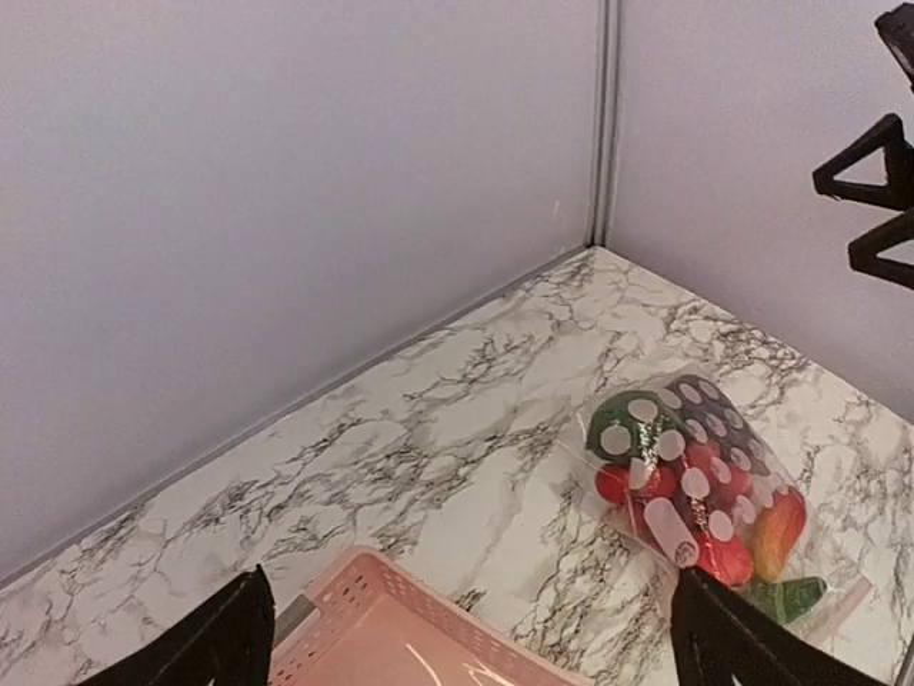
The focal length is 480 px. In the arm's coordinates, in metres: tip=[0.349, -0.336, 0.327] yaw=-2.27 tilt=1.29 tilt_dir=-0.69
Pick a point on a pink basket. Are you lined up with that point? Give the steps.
Pink basket: at (414, 629)
Where the gripper would land if lowered vertically: below the image
Gap right in the image ≈ -0.060 m
Gap up in the image ≈ 0.087 m
Image right, in the arm's axes = (cos(yaw), sin(yaw)) = (cos(-2.27), sin(-2.27)) = (-0.644, -0.765)
Image up, in the arm's axes = (-sin(yaw), cos(yaw)) = (0.765, -0.644)
Move = gap right × image right + gap up × image up = -0.060 × (-0.644, -0.765) + 0.087 × (0.765, -0.644) = (0.105, -0.010) m
Goal = tip + move = (0.349, -0.336) + (0.105, -0.010) = (0.454, -0.346) m
Length of the move = √(0.105² + (-0.010)²) = 0.105 m
Lined up (within 0.02 m)? 0.105 ≥ 0.02, so no
